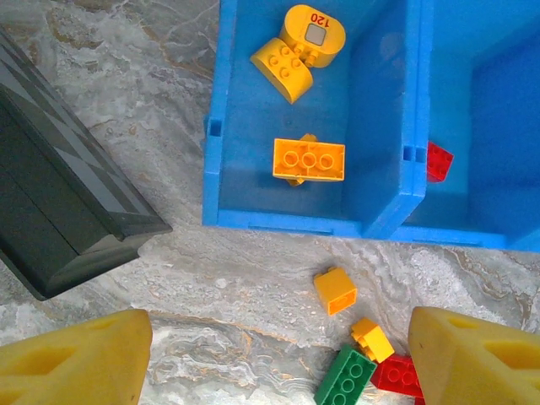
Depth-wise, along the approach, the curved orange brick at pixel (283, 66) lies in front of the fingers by 11.2 inches.
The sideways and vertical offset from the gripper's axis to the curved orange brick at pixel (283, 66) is 0.2 inches to the right and 2.1 inches up.
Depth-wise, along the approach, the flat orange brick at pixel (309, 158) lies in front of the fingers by 8.3 inches.
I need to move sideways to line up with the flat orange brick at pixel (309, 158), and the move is 1.1 inches to the right.
